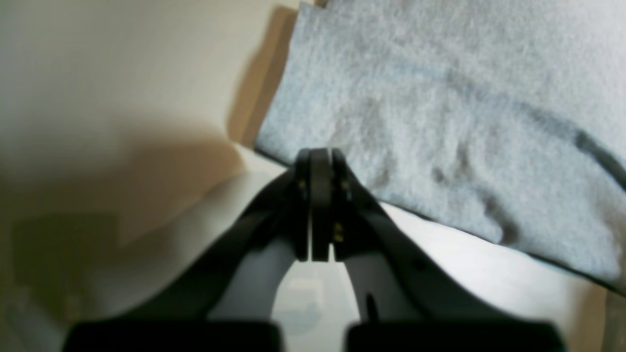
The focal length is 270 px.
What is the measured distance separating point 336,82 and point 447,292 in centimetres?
14.1

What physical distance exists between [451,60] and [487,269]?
0.468 ft

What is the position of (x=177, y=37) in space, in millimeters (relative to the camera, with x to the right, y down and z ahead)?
(-84, -84, 157)

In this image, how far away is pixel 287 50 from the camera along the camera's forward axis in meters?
0.167

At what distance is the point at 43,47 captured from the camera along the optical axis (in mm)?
144

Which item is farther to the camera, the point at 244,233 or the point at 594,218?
the point at 594,218

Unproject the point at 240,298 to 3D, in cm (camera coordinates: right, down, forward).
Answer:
(-1.9, 2.9, 6.5)

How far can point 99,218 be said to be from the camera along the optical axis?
0.459ft

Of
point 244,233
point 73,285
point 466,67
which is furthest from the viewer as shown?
point 466,67

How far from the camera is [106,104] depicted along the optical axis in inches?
5.78

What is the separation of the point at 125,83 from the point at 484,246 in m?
0.241

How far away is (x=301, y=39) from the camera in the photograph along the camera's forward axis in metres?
0.162

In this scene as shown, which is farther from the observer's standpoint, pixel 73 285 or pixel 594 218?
pixel 594 218

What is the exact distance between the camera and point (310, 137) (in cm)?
16.0

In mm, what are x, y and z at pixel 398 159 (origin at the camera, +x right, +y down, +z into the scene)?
(51, -12, 168)

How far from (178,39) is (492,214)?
8.90 inches

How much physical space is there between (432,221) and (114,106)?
201mm

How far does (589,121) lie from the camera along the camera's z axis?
19.6cm

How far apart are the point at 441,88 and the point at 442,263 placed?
0.116 meters

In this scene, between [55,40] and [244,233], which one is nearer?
[244,233]

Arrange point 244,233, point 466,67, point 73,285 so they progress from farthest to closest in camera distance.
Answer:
point 466,67 → point 73,285 → point 244,233

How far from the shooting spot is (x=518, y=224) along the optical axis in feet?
0.578

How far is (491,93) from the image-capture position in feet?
0.607
